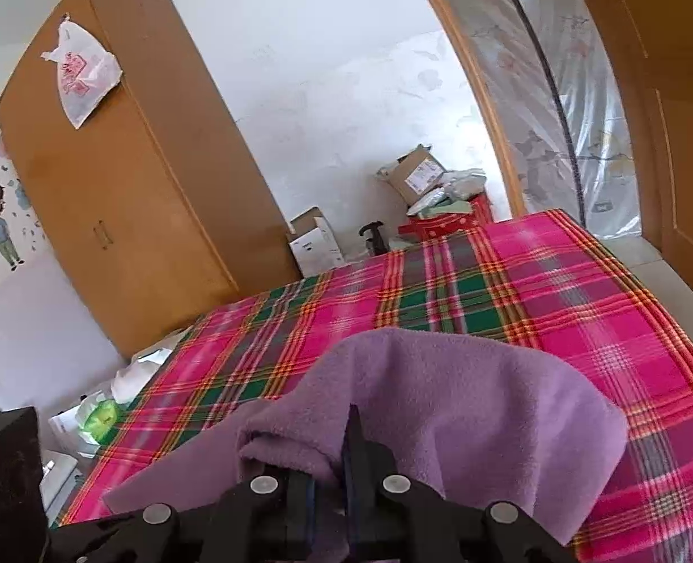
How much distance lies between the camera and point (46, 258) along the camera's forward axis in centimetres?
112.7

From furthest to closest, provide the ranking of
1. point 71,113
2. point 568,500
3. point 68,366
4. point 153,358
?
1. point 68,366
2. point 71,113
3. point 153,358
4. point 568,500

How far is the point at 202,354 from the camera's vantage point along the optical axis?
0.561m

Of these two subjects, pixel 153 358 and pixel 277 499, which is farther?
pixel 153 358

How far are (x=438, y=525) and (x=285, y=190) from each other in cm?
154.1

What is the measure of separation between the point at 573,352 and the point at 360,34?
135.7 cm

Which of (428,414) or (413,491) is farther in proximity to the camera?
(428,414)

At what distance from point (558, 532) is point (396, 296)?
384 mm

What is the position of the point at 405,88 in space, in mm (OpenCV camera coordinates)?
(236, -758, 1198)

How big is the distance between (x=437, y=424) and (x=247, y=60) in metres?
1.571

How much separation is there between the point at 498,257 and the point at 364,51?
113.7 cm

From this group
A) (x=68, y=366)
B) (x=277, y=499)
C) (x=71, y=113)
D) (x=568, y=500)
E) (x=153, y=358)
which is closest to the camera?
(x=277, y=499)

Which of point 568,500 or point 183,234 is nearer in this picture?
point 568,500

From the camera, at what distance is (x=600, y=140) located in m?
1.316

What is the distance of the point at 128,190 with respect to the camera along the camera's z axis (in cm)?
96.2

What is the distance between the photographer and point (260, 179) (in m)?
1.447

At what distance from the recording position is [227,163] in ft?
4.045

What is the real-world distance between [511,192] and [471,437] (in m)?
1.422

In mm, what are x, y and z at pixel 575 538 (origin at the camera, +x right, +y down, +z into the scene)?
(133, 137, 122)

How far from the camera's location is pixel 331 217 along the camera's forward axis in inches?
59.90

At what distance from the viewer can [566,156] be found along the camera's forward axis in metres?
1.409

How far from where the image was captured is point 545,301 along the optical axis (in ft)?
1.050

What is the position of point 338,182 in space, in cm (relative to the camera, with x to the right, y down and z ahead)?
(-3.3, -42.4, 144.4)
